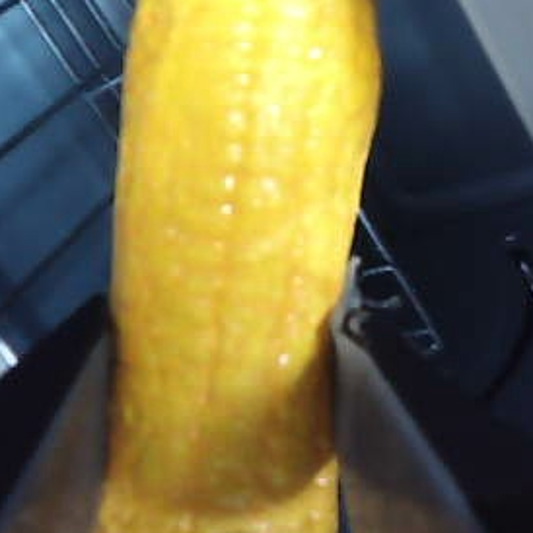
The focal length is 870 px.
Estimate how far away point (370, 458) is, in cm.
10.8
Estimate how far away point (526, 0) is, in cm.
9.5
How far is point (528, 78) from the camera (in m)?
0.103
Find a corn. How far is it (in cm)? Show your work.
Pixel: (251, 78)
Edge pixels: (116, 185), (357, 205)
Span in the image = sqrt((357 - 116)^2 + (205 - 185)^2) = 242 px
Real span ≈ 3.2 cm
Distance = focal length * real span / span in the image = 870 * 3.2 / 242 = 11.5 cm
